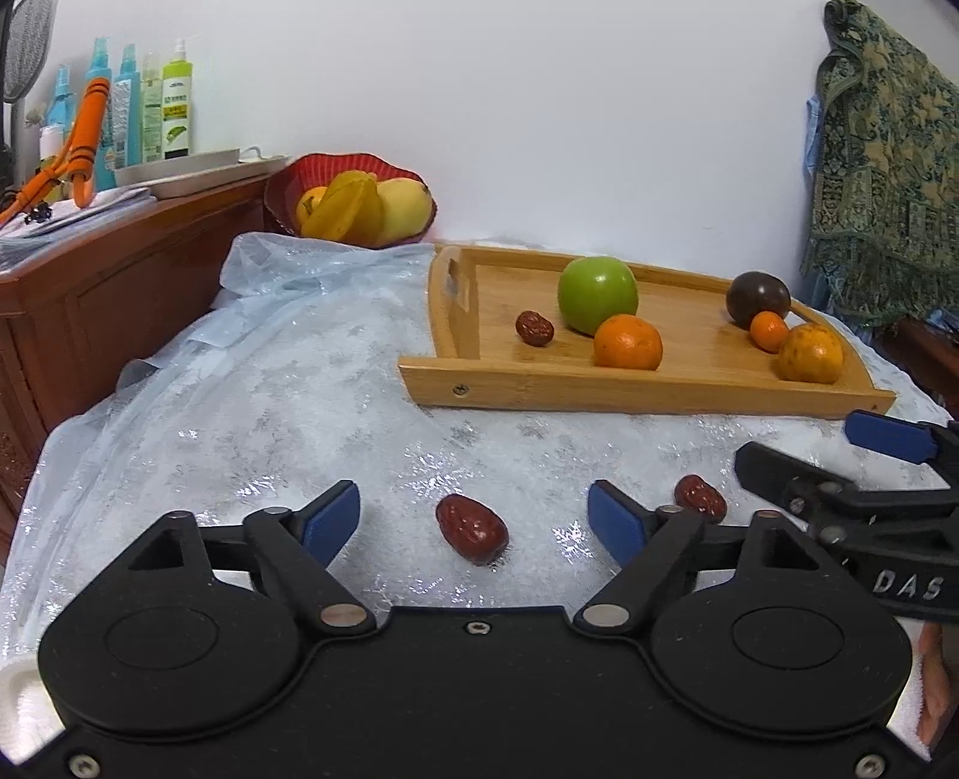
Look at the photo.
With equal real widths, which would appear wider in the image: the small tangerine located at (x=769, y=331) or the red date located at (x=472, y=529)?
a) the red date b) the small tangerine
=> a) the red date
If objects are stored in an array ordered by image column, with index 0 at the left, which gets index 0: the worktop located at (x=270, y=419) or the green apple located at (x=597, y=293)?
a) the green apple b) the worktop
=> b) the worktop
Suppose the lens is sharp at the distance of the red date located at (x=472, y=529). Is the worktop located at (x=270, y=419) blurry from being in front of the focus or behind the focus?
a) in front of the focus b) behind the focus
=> b) behind the focus
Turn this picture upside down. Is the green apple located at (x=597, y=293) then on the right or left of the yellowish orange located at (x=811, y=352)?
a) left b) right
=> b) right
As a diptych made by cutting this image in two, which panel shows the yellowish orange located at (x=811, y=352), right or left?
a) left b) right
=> b) right
